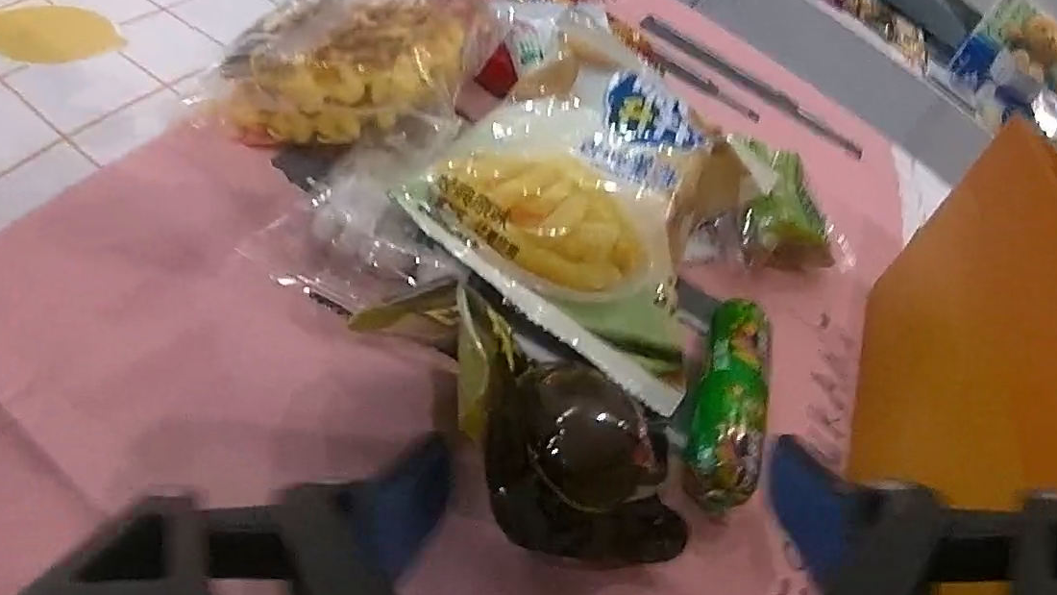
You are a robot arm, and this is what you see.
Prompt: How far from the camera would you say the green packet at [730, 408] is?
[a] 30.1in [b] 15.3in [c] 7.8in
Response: c

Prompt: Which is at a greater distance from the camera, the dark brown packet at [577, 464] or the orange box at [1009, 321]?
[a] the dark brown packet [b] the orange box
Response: b

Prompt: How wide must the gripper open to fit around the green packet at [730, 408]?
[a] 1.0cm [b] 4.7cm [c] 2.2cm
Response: c

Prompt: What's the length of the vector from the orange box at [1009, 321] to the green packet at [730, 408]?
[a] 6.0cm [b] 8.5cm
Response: b

